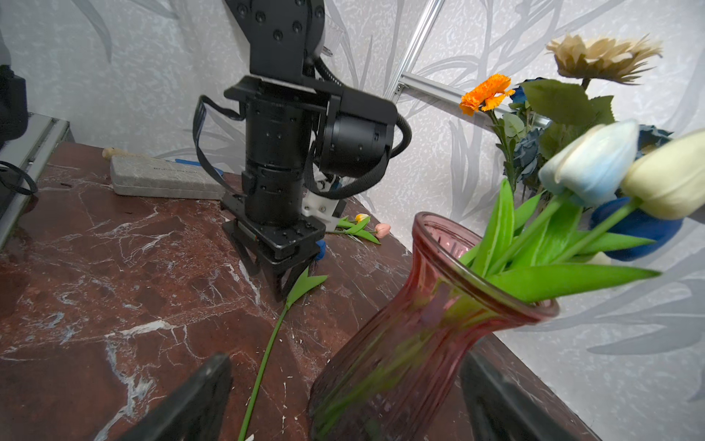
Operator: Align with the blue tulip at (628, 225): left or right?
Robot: Right.
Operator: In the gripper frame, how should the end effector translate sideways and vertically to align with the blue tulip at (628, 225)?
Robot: 6.6 inches right, 0.8 inches up.
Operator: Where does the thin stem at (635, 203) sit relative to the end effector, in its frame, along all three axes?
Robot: 6.4 inches right, 1.4 inches up, 2.5 inches forward.
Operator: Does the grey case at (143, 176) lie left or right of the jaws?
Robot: Left.
